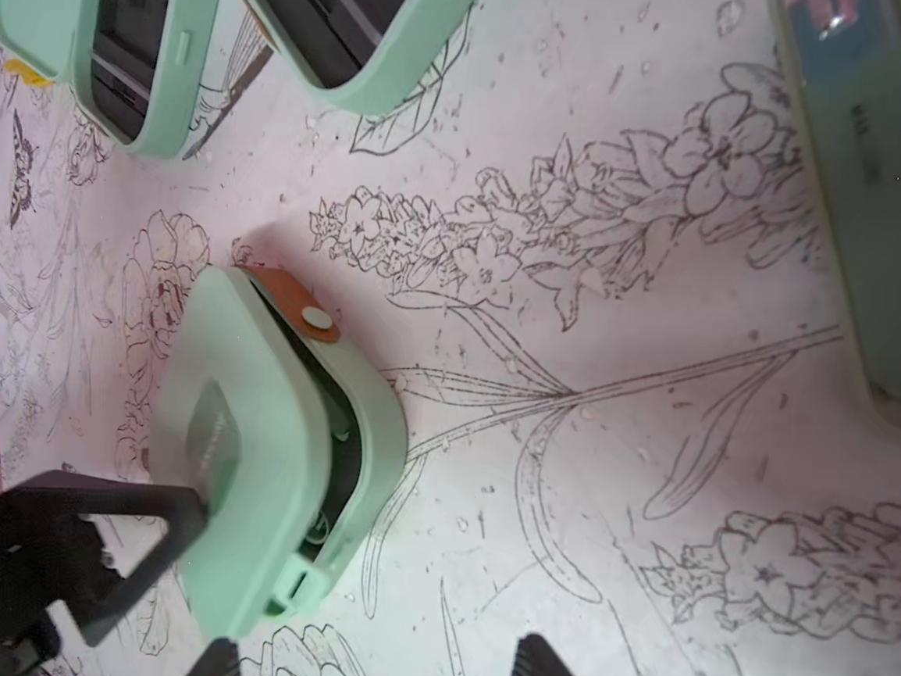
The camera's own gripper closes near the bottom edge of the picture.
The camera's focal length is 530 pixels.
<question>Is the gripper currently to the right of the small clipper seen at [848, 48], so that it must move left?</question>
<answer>no</answer>
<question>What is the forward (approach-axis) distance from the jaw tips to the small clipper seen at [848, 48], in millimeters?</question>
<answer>42 millimeters</answer>
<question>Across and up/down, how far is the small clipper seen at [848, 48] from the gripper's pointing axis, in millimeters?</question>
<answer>right by 81 millimeters and up by 93 millimeters</answer>
